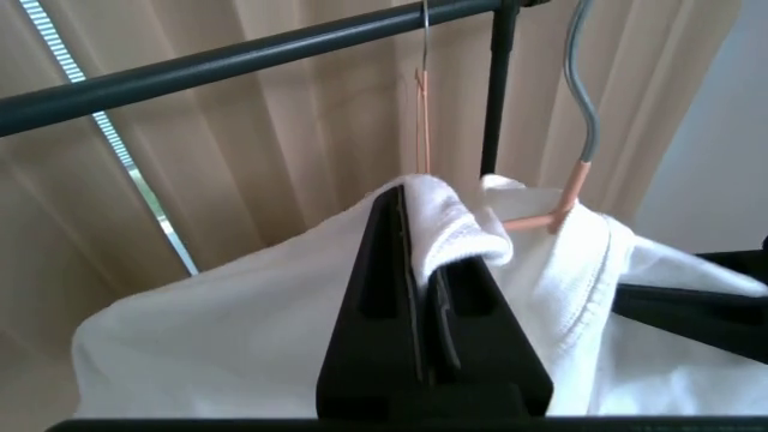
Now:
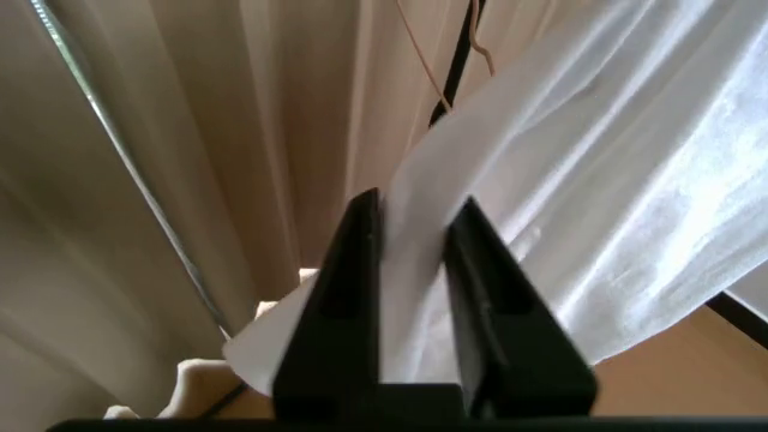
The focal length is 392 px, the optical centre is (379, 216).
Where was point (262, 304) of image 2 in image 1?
hidden
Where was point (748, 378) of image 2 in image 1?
out of view
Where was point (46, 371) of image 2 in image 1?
out of view
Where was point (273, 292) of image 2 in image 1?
hidden
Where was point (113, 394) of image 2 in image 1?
out of view
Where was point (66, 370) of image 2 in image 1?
out of view
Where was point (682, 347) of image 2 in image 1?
out of view
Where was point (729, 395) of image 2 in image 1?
out of view
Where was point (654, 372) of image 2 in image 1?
out of view
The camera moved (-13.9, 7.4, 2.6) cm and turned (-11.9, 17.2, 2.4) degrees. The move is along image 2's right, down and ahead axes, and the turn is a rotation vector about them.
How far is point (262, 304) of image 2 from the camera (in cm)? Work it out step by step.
In image 1: hidden, so can't triangulate
Depth ≈ 114.2 cm
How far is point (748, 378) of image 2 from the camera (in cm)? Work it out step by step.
In image 1: out of view, so can't triangulate
Depth ≈ 124.2 cm
